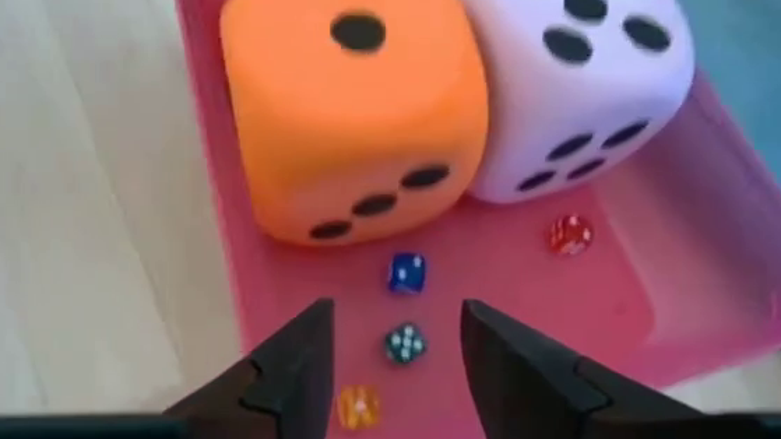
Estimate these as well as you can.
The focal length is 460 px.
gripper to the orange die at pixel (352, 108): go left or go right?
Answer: It's left for the orange die at pixel (352, 108).
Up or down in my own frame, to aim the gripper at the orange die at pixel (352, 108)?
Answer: It's up in the gripper's frame.
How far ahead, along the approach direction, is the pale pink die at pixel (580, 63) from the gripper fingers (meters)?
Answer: About 0.061 m, forward only.
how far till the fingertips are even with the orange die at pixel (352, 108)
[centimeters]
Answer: Roughly 3.6 cm.
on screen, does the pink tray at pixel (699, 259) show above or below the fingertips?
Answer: In the 2D image, the pink tray at pixel (699, 259) is above the fingertips.
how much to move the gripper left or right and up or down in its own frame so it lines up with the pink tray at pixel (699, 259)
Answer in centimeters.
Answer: It's 15.1 cm right and 2.6 cm down.
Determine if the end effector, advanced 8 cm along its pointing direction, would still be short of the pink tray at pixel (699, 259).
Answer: yes
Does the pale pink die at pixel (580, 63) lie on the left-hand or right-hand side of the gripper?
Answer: Right, no doubt.
